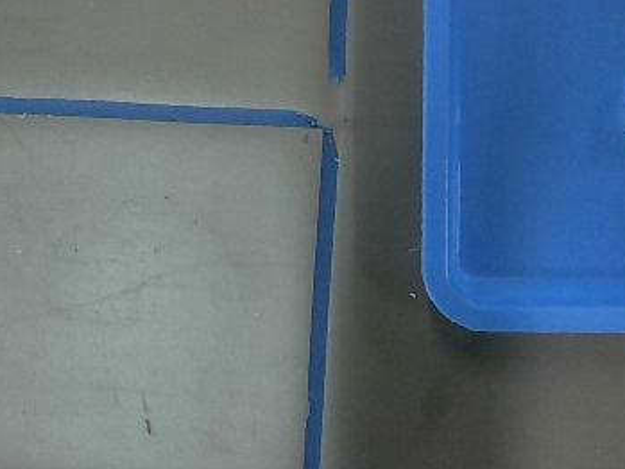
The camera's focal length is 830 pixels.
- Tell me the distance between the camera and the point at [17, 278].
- 505 mm
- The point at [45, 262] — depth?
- 503 mm
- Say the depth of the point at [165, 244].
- 501 mm
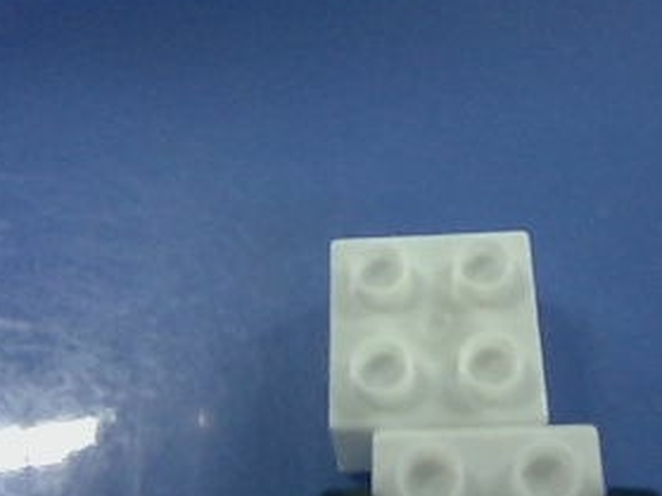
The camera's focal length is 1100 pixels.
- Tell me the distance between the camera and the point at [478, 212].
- 199 mm
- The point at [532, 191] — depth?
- 200 mm
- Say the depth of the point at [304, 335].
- 191 mm
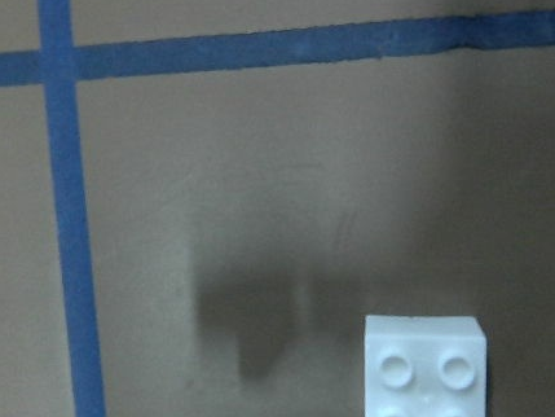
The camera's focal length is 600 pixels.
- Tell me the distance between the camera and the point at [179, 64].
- 173 mm
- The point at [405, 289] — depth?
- 167 mm
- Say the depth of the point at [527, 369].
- 163 mm
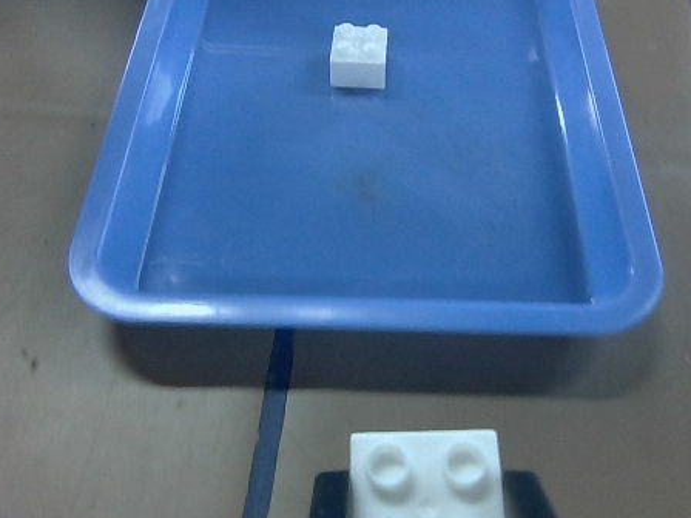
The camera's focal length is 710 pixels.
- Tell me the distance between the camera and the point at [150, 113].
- 390 mm
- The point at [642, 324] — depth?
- 327 mm
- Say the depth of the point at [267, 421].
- 305 mm
